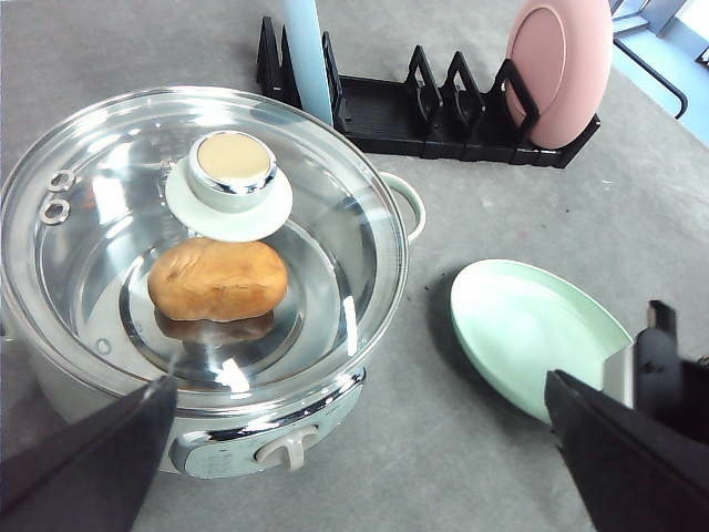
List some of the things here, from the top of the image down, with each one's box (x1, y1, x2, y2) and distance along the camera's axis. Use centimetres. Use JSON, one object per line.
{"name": "pink plate", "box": [506, 0, 613, 149], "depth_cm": 54.8}
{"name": "black dish rack", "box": [257, 17, 600, 168], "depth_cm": 63.2}
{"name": "glass pot lid", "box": [1, 88, 408, 413], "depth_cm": 33.1}
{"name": "brown bread roll", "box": [147, 237, 288, 323], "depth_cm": 33.9}
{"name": "light green plate", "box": [451, 259, 633, 423], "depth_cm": 51.4}

